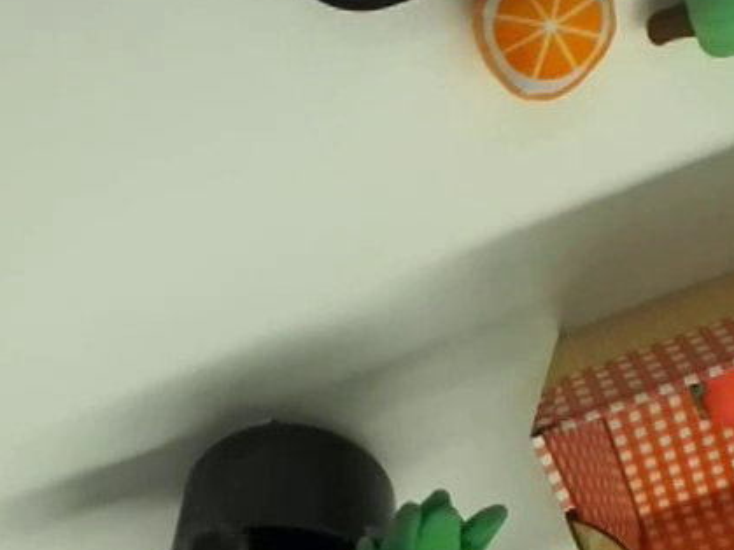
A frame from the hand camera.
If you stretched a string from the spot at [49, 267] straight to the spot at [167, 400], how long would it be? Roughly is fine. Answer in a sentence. Measured point to point, the spot at [49, 267] and the spot at [167, 400] are 4 in apart.
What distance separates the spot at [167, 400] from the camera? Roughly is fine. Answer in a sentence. The distance between the camera and the spot at [167, 400] comes out to 25 in.
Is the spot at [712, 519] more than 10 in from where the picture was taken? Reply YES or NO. YES
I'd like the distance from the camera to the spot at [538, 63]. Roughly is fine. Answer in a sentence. The spot at [538, 63] appears at a camera distance of 21 in.
